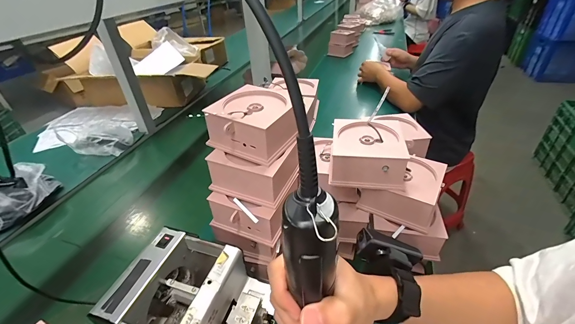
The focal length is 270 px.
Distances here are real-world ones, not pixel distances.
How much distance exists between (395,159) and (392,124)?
205 mm

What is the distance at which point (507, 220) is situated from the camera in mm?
1465

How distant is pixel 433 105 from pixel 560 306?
0.72 metres

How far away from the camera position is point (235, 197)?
390 millimetres

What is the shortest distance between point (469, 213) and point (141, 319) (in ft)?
5.58

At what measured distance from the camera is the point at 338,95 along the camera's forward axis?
1532 millimetres

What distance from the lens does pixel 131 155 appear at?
838 mm

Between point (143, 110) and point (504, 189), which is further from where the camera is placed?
point (504, 189)

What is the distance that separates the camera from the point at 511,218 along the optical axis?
145.8 centimetres

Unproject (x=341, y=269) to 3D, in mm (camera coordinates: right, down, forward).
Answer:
(48, 94, 238)

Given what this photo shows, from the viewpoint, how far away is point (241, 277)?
1.266ft

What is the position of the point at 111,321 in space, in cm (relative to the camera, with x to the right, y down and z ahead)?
(-18.4, 16.7, 28.3)

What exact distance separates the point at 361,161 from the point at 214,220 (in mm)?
236

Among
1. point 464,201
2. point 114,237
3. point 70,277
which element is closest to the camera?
point 70,277

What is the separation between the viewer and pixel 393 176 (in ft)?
1.25

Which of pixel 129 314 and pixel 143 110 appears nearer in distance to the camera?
pixel 129 314

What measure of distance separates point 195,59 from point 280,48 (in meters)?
1.15

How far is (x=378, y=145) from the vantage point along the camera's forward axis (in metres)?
0.40

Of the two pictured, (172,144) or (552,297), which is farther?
(172,144)

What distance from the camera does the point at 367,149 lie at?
39.0cm

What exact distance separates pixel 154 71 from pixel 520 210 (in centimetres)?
194.2

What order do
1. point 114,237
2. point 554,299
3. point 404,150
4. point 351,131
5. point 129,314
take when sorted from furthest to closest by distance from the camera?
1. point 114,237
2. point 351,131
3. point 404,150
4. point 129,314
5. point 554,299

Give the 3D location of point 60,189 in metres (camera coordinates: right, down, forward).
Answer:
(-0.567, 0.070, 0.674)
